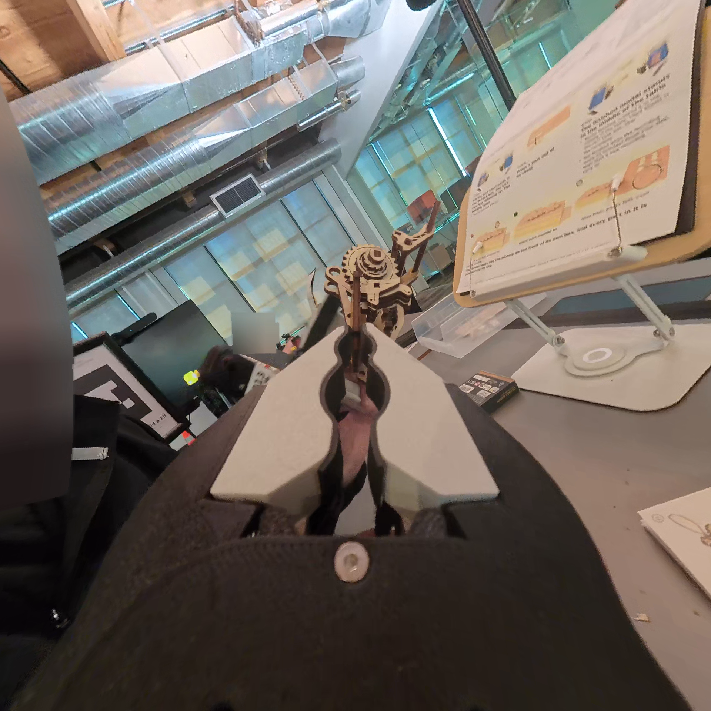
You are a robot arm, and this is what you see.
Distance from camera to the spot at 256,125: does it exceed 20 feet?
No.
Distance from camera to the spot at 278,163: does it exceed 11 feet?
Yes.
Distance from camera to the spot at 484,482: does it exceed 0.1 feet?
Yes.
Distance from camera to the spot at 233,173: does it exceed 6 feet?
Yes.
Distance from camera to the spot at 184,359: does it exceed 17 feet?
No.
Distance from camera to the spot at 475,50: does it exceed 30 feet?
No.
